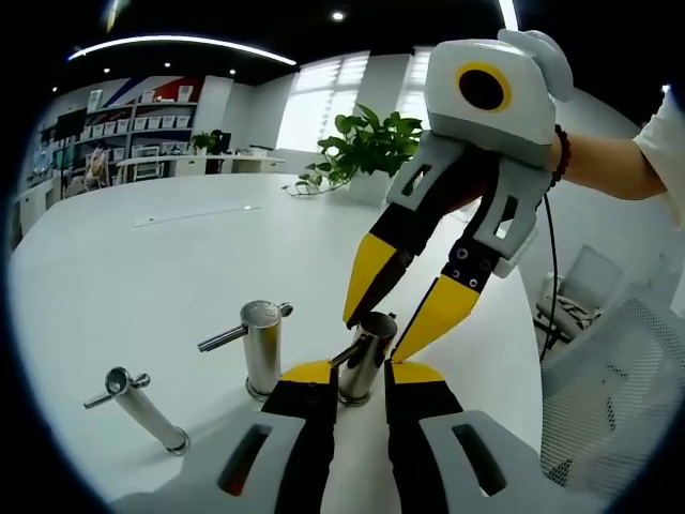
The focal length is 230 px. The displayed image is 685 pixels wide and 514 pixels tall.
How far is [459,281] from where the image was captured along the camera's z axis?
0.09m

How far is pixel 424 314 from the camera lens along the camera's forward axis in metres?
0.09

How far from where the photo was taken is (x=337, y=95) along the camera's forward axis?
2.78 m

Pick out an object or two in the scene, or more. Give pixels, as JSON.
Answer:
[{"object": "cotter pin", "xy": [99, 402]}]

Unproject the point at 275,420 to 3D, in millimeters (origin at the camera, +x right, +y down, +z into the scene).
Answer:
(-25, 48, 53)

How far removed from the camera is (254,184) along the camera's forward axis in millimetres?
707

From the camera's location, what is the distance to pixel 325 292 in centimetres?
23.5

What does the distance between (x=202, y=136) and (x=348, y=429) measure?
3.52 m

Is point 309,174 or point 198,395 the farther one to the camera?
point 309,174

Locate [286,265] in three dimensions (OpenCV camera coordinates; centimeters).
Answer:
(-8.7, 0.4, 26.7)

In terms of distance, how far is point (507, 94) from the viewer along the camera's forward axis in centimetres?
6.3

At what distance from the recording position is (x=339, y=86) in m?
2.72

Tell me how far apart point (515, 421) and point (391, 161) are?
73.4 cm

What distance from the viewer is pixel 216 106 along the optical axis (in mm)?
3340

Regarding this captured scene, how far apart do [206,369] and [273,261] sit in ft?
0.56

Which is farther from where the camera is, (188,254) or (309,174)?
(309,174)

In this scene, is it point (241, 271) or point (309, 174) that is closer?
point (241, 271)

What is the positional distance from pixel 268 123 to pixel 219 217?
468.5 cm
